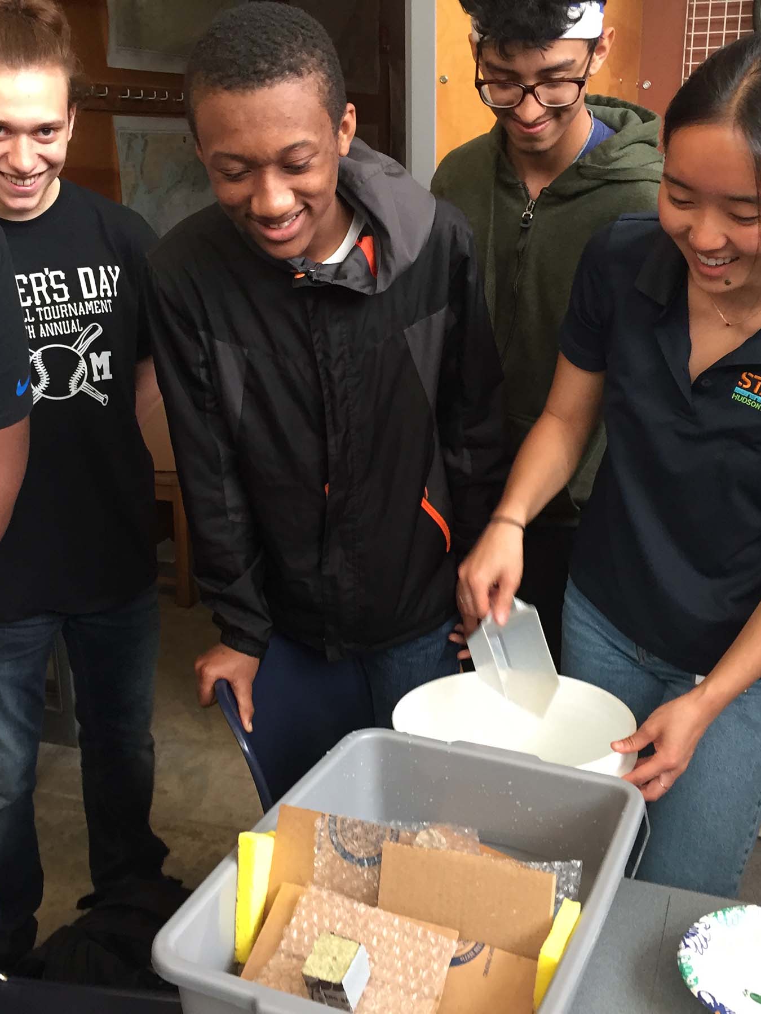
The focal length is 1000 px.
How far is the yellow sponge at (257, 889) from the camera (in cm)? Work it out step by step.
Edges: (249, 831), (244, 963)
Actual size ~ 10.8 cm
Apparent size = sqrt((249 - 244)**2 + (963 - 831)**2) = 132 px
Distance = focal length * actual size / apparent size = 1000 * 10.8 / 132 = 81.8 cm
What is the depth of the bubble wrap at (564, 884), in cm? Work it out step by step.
Edges: (524, 865), (582, 865)
Actual size ~ 4.7 cm
Apparent size = 582 - 524 = 58 px
Distance = focal length * actual size / apparent size = 1000 * 4.7 / 58 = 81.0 cm
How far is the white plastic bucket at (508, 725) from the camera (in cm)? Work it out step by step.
Edges: (393, 711), (633, 760)
Actual size ~ 27.7 cm
Apparent size = sqrt((633 - 393)**2 + (760 - 711)**2) = 245 px
Distance = focal length * actual size / apparent size = 1000 * 27.7 / 245 = 113.1 cm
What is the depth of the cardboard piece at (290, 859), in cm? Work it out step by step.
Edges: (282, 804), (266, 914)
Actual size ~ 9.2 cm
Apparent size = sqrt((282 - 266)**2 + (914 - 804)**2) = 111 px
Distance = focal length * actual size / apparent size = 1000 * 9.2 / 111 = 82.9 cm
